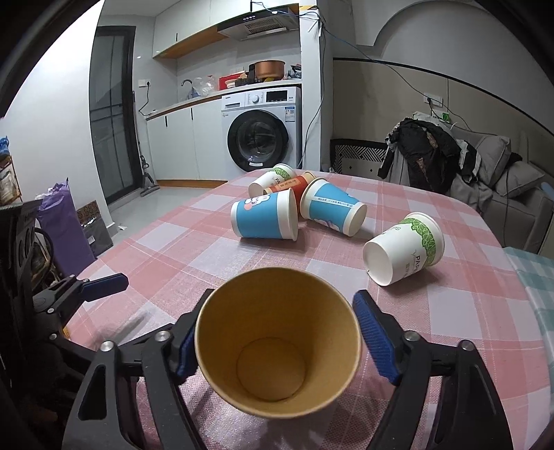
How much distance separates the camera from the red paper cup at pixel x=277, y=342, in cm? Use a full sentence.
From where the picture was taken, the red paper cup at pixel x=277, y=342 is about 13.8 cm away.

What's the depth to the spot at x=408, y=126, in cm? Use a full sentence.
Looking through the camera, the spot at x=408, y=126 is about 94.7 cm away.

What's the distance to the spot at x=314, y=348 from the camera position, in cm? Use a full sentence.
In this image, the depth of the spot at x=314, y=348 is roughly 11.6 cm.

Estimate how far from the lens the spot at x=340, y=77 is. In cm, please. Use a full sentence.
Relative to the camera, the spot at x=340, y=77 sits at a depth of 142.3 cm.

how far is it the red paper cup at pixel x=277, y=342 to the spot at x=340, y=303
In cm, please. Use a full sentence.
Going straight from the red paper cup at pixel x=277, y=342 to the spot at x=340, y=303 covers 6.9 cm.

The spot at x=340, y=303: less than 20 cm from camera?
Yes.

